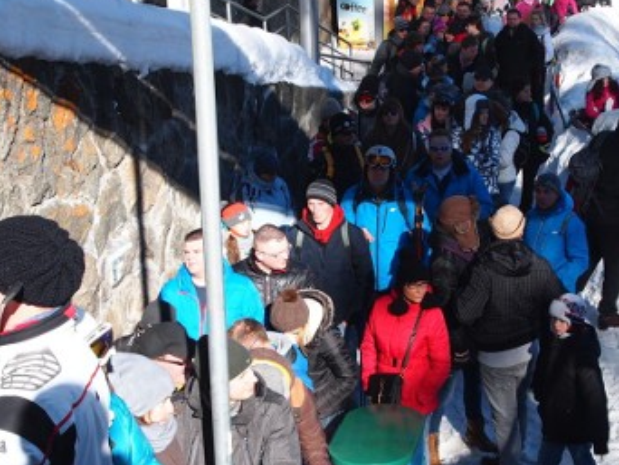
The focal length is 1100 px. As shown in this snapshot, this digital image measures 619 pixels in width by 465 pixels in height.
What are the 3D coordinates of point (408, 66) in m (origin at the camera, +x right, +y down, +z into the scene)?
(1.05, -1.76, 11.69)

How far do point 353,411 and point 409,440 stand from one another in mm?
459

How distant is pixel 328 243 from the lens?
678 cm

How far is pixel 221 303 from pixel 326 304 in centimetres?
219

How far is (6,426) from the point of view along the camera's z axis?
8.50ft

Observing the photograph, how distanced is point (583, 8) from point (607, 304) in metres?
19.9

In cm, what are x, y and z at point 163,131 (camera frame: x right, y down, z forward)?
(-89, -62, 693)

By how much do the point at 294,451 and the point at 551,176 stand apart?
377 cm

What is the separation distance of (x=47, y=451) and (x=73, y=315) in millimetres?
422

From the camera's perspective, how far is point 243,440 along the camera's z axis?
13.8ft

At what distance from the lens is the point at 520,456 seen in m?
6.33

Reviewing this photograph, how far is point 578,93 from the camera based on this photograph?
628 inches

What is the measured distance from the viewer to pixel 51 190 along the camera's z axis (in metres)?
5.55

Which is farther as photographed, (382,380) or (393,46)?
(393,46)

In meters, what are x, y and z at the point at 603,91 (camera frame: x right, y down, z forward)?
(3.00, -1.44, 11.10)

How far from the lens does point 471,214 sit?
22.5 feet

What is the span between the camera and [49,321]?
279cm

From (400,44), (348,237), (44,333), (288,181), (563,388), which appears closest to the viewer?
(44,333)

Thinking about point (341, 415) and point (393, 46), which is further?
point (393, 46)

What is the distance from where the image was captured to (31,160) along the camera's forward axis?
17.5 ft

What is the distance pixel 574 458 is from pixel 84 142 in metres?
3.08

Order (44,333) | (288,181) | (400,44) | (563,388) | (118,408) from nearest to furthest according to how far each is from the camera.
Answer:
(44,333) → (118,408) → (563,388) → (288,181) → (400,44)
